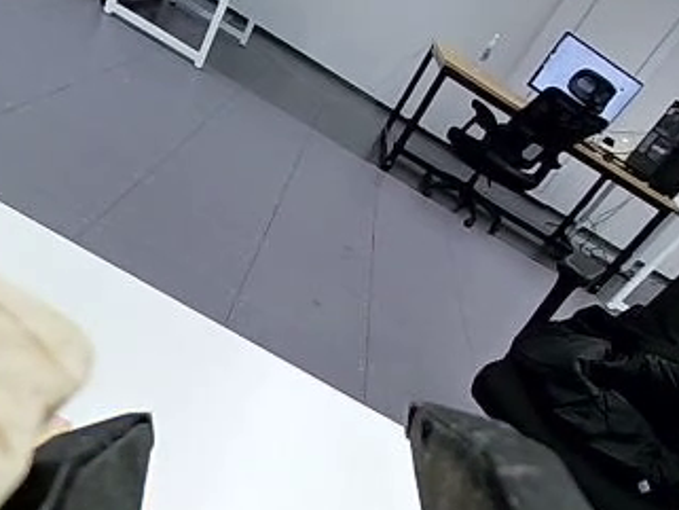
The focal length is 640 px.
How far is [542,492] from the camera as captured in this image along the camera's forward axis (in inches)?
2.57

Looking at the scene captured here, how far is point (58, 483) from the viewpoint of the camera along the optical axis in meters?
0.065

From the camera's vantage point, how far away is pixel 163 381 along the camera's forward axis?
39.7cm

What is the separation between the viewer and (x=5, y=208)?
0.458m

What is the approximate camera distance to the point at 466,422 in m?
0.082

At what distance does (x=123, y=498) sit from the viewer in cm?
7.8

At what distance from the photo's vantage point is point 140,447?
8.5 cm
